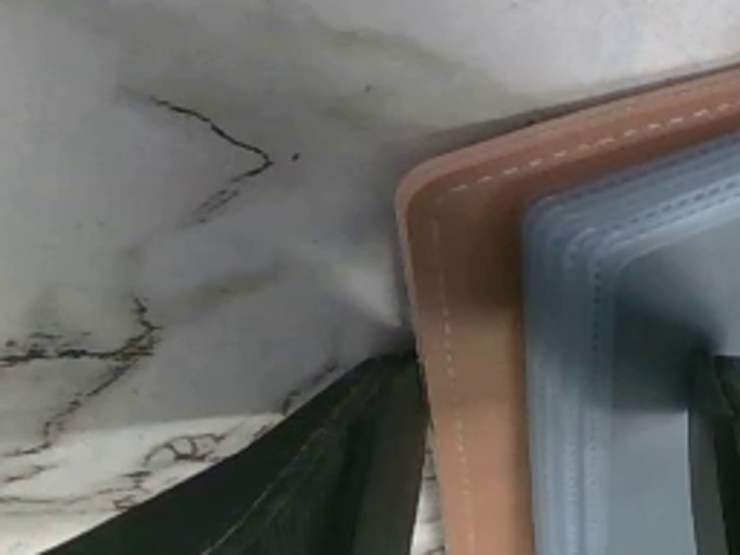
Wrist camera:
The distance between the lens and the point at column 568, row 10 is 11.7 centimetres.
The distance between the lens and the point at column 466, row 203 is 12.8 centimetres.
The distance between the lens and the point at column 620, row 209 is 12.4 centimetres.
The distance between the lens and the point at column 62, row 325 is 13.2 centimetres.
